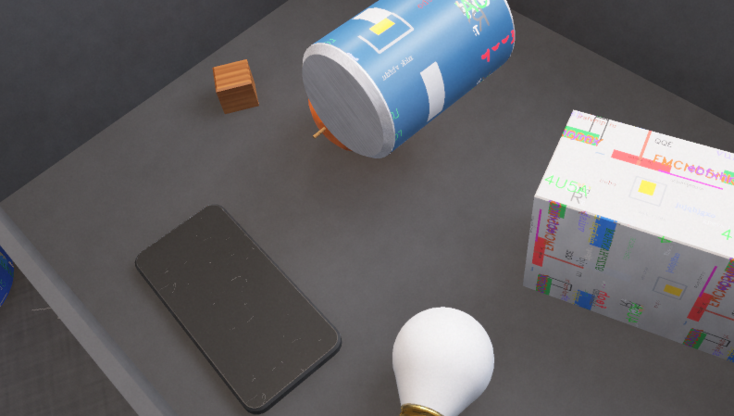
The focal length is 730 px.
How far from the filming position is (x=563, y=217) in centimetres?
37.1

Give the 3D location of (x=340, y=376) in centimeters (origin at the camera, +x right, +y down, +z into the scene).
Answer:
(-1.6, 9.8, 42.4)

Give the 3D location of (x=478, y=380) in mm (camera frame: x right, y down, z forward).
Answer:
(57, 88, 374)

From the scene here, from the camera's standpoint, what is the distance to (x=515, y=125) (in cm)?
51.7

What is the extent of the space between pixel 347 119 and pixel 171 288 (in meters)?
0.16

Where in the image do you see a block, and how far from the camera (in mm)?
[235, 86], 534 mm

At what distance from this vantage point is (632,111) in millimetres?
513

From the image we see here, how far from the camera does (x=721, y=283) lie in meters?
0.35

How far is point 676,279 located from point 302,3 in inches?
15.35

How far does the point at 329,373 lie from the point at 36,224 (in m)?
0.24

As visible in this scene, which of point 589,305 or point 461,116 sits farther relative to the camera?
point 461,116

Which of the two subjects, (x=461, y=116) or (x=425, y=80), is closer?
(x=425, y=80)

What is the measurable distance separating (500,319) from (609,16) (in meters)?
0.24

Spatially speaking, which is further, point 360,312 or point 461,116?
point 461,116

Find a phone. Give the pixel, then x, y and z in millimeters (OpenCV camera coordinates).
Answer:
[238, 308], at (-79, 61, 448)

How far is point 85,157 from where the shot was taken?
54.6 centimetres

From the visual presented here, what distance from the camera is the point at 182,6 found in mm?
549

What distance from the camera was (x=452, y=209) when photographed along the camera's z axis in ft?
1.58

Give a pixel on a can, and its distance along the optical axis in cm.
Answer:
(406, 61), 38.4 cm

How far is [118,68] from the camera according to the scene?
1.765 ft
